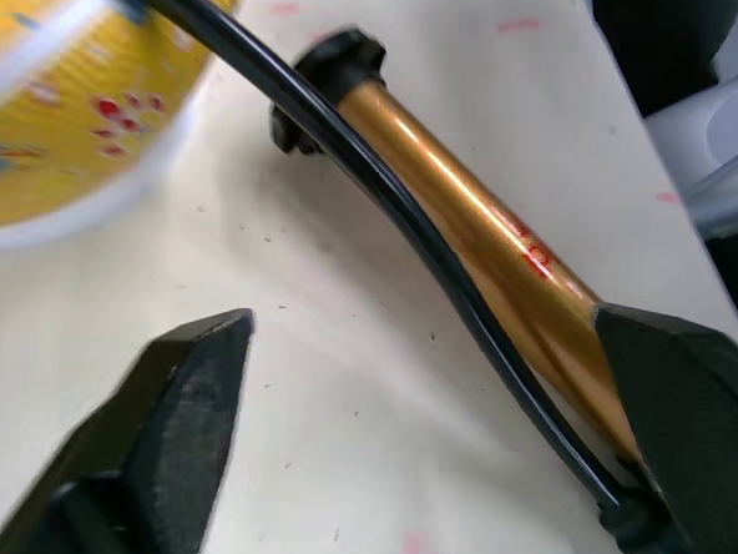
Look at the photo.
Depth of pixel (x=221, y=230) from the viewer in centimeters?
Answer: I'd estimate 15.7 centimeters.
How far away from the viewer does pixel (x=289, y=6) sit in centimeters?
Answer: Depth: 19.8 centimeters.
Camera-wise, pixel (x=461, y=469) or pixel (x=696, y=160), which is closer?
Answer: That would be pixel (x=461, y=469).
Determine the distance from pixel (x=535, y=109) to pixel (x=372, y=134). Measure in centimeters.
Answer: Estimated: 8.2 centimeters.
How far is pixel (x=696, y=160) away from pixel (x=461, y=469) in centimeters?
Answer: Best guess: 28.3 centimeters.
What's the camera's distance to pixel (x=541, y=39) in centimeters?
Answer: Roughly 20.6 centimeters from the viewpoint.
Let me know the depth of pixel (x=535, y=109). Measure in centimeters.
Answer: Roughly 19.1 centimeters from the viewpoint.
